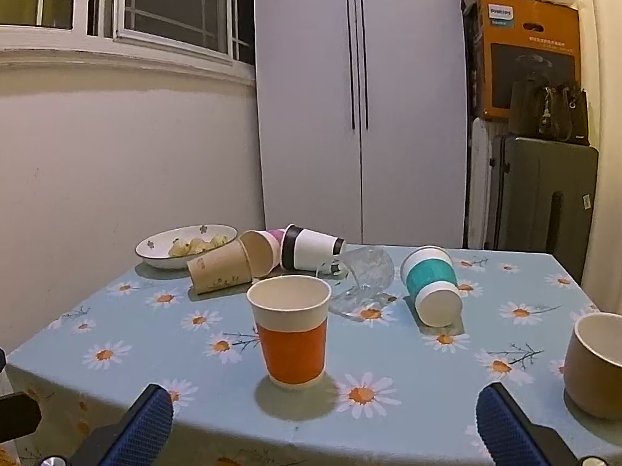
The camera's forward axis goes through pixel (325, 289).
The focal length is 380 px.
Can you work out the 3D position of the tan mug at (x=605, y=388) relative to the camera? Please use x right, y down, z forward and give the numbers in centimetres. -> 23.6, 8.7, 24.2
